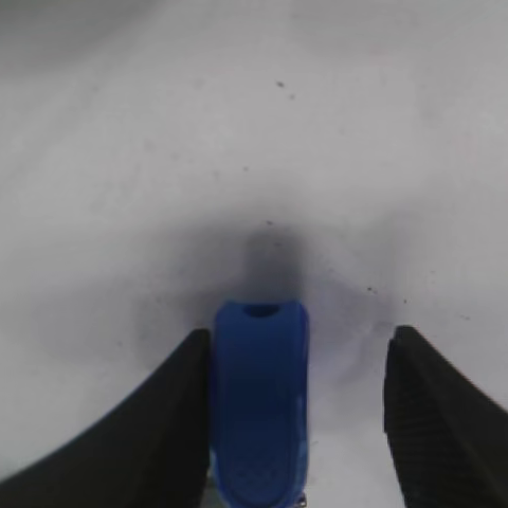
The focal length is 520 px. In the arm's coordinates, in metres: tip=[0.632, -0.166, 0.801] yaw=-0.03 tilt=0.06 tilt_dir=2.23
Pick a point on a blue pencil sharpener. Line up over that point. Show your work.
Blue pencil sharpener: at (260, 341)
Going straight down, the gripper lands at: (298, 343)
Gap right in the image ≈ -0.007 m
Gap up in the image ≈ 0.012 m
Image right, in the arm's axes = (cos(yaw), sin(yaw)) = (cos(-0.03), sin(-0.03)) = (1.000, -0.030)
Image up, in the arm's axes = (-sin(yaw), cos(yaw)) = (0.030, 1.000)
Move = gap right × image right + gap up × image up = -0.007 × (1.000, -0.030) + 0.012 × (0.030, 1.000) = (-0.007, 0.012) m
Target = tip + move = (0.632, -0.166) + (-0.007, 0.012) = (0.625, -0.154) m
Distance to move = √((-0.007)² + 0.012²) = 0.014 m
Lined up before moving (within 0.02 m)? 0.014 < 0.02, so yes
